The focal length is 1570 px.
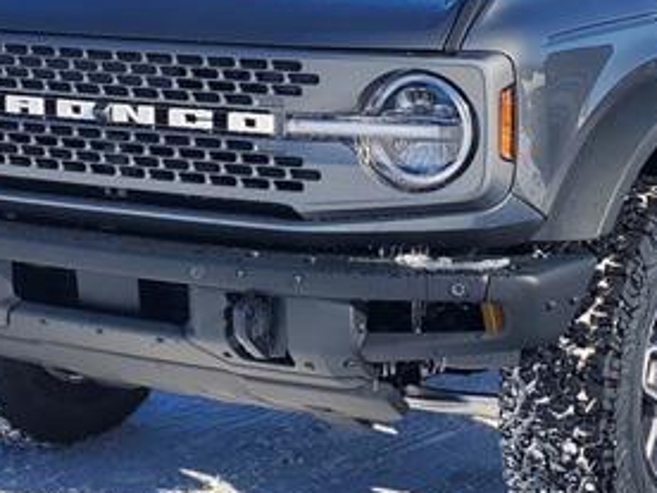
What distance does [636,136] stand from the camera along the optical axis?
3315 mm

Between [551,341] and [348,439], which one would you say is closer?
[551,341]

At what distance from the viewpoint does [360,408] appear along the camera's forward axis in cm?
327

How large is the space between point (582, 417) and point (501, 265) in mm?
432

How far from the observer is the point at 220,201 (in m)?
3.28

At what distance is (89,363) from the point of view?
3551 mm

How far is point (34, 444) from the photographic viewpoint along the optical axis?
15.0ft

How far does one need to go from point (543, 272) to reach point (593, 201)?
22cm

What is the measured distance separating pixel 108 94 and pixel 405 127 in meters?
0.68

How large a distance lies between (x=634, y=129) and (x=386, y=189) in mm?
601

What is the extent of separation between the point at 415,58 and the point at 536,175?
34cm

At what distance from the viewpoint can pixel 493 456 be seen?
174 inches

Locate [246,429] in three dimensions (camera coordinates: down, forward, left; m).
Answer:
(0.54, 4.73, 0.24)

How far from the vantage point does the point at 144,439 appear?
15.5 feet

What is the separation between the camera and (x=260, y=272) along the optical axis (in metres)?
3.15

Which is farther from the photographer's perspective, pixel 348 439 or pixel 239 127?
pixel 348 439

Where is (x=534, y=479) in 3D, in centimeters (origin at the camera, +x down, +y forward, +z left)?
(50, 340, -44)

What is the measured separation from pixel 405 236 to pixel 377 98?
291 millimetres

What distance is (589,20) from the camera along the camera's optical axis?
3311mm

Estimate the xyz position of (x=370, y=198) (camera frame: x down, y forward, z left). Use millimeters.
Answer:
(-94, 3110, -82)

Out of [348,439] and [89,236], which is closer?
[89,236]
